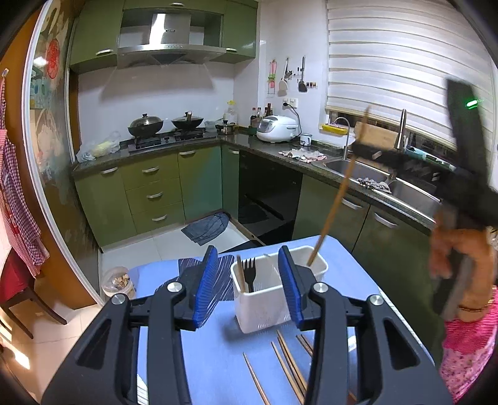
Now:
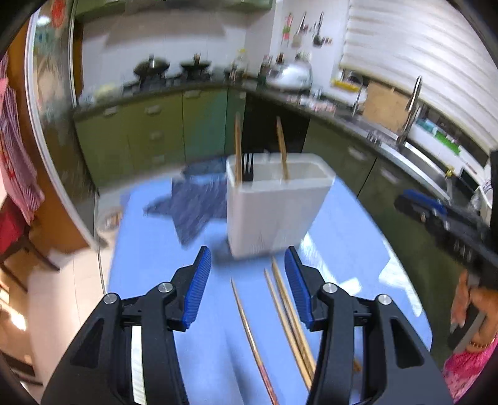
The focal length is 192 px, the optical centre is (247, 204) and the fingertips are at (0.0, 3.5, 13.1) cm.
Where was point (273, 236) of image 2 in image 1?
[277, 315]
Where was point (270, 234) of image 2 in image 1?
[275, 313]
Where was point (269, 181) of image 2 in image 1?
[271, 275]
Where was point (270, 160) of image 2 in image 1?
[270, 254]
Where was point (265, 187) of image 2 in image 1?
[266, 289]
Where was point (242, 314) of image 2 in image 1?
[255, 380]
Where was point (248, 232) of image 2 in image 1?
[254, 309]
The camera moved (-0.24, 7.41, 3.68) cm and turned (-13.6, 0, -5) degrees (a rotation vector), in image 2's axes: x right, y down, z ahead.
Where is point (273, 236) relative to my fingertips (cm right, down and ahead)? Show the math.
In image 1: (277, 315)
Lens distortion: too large to triangulate
Depth by eye: about 29.8 cm
Right of the camera: about 4.2 cm
Down from the camera: about 5.1 cm
From the fingertips = (right, down, depth) - fingertips = (4.2, 5.1, 29.8) - (0.0, 3.5, 13.1) = (4.2, 1.6, 16.7) cm
Between the fingers? no
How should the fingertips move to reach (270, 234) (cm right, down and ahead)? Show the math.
In image 1: (275, 313)
Lens distortion: too large to triangulate
Depth by eye: about 29.0 cm
Right of the camera = (x - centre x) * depth / focal length = (270 - 247) * 29.0 / 192 = 3.5 cm
Down from the camera = (y - centre y) * depth / focal length = (234 - 204) * 29.0 / 192 = 4.5 cm
From the fingertips = (right, down, depth) - fingertips = (3.5, 4.5, 29.0) - (0.0, 3.5, 13.1) = (3.5, 1.0, 15.9) cm
Between the fingers? no
